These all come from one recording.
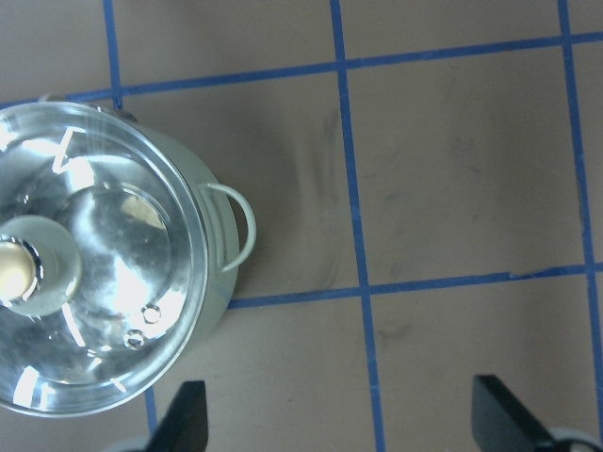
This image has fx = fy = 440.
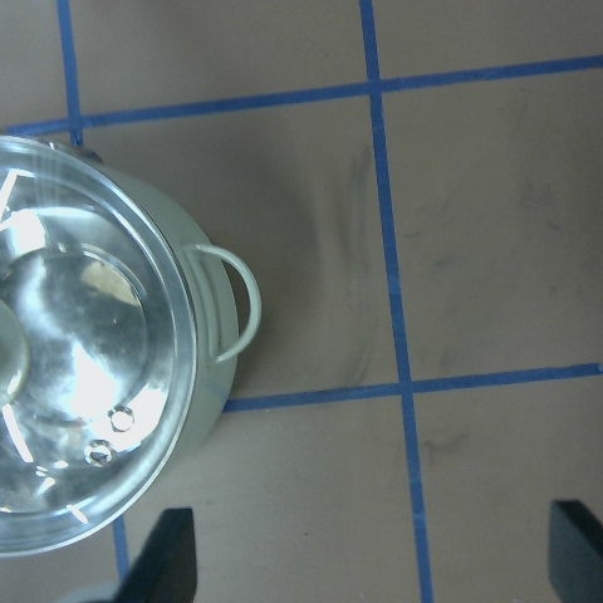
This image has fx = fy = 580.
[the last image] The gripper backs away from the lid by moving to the right.
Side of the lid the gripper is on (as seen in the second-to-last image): right
